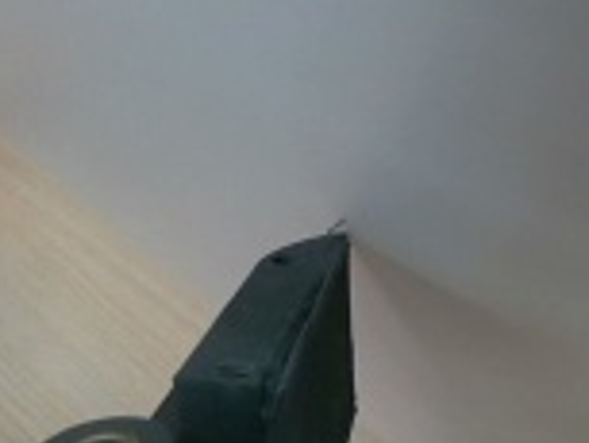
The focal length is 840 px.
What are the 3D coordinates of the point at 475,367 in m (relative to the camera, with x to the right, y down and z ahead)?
(0.026, 0.021, 0.119)

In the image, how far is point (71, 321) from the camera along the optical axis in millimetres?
219

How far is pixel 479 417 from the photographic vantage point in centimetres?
13.7

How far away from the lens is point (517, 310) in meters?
0.098

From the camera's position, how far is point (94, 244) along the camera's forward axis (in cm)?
23.3

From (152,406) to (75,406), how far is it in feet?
0.058

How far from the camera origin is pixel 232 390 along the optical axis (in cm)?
7.0

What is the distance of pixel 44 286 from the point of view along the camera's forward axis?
0.747 ft

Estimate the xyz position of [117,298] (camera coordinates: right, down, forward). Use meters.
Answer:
(-0.042, 0.019, 0.221)

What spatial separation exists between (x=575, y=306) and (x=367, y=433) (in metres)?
0.103

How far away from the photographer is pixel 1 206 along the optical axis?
24.7 centimetres

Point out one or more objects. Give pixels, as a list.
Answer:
- rounded bin (517, 163)

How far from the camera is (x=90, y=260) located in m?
0.230
